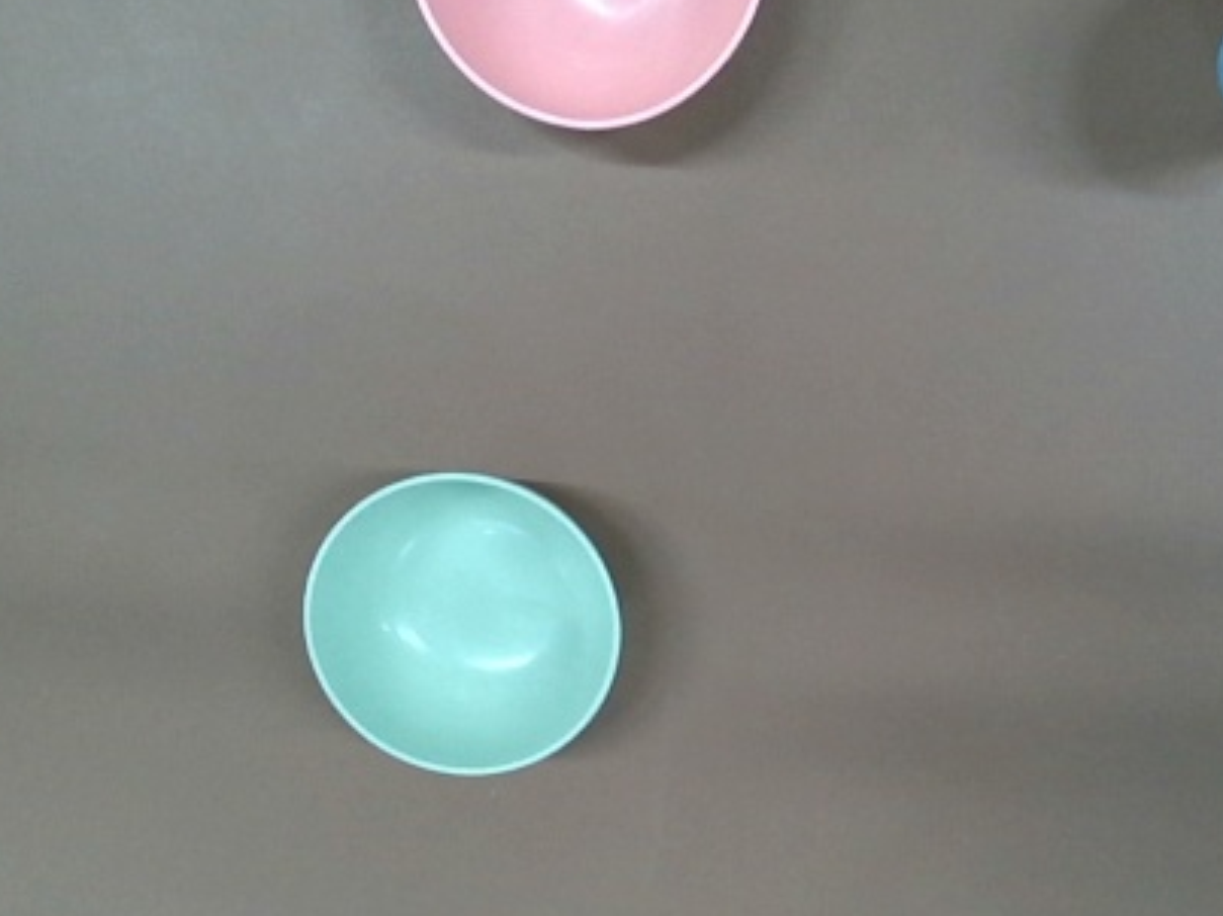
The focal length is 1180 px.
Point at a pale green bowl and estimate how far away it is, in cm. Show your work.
Position in the image: (462, 617)
Opposite edges: (349, 511), (575, 737)
Apparent size = √((575 − 349)² + (737 − 511)²) = 320 px
True size ≈ 13.8 cm
Distance from the camera = focal length × true size / apparent size = 1180 × 13.8 / 320 = 50.9 cm
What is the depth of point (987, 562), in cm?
53.7
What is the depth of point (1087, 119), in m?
0.490
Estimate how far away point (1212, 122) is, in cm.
48.8
